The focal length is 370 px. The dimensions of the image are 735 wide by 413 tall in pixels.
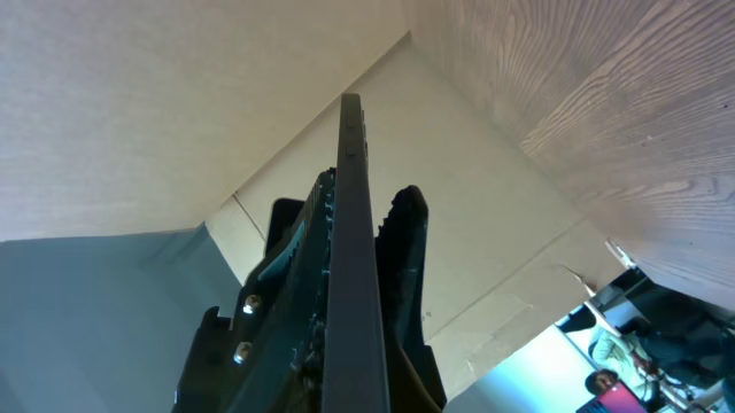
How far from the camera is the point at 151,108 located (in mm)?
577

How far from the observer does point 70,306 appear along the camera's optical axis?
2.142 metres

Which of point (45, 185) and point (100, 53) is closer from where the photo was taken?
point (100, 53)

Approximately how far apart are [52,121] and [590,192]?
85.6 centimetres

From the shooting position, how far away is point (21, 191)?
21.45 inches

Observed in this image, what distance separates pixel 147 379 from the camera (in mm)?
2298

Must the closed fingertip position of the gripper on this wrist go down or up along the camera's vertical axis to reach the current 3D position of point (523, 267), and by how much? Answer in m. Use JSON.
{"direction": "down", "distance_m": 0.122}

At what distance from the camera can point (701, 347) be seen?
2.594m

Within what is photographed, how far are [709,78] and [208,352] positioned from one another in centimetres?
39.6

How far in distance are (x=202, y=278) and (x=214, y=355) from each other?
139.31 inches

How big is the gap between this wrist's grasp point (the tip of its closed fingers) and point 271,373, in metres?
0.027

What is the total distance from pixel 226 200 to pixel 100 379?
5.736 feet

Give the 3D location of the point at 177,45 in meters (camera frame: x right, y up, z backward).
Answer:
(-0.254, 0.217, -0.503)

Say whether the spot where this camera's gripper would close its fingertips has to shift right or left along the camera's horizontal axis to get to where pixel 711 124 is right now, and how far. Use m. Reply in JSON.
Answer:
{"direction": "right", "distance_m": 0.304}

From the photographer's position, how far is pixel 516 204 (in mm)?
925

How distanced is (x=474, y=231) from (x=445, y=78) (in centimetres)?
39.7

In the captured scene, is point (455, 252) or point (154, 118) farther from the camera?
point (455, 252)

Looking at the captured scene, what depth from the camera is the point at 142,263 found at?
2.806m

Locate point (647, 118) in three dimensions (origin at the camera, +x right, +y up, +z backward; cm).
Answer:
(29.8, 9.1, -38.8)

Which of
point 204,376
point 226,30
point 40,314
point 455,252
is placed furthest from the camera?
point 40,314

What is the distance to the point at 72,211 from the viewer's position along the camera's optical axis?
0.663 meters

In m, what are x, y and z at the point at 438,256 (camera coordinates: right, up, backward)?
(0.192, -0.134, -0.968)

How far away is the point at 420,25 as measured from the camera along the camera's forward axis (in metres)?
0.785

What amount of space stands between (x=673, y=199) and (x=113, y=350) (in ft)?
8.919

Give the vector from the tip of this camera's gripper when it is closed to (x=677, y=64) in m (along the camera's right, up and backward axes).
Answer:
(0.259, 0.151, -0.210)

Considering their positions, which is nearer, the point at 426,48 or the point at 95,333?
the point at 426,48

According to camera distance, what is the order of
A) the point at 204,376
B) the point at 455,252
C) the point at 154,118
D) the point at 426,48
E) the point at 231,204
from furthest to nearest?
the point at 231,204 > the point at 455,252 > the point at 426,48 > the point at 154,118 > the point at 204,376
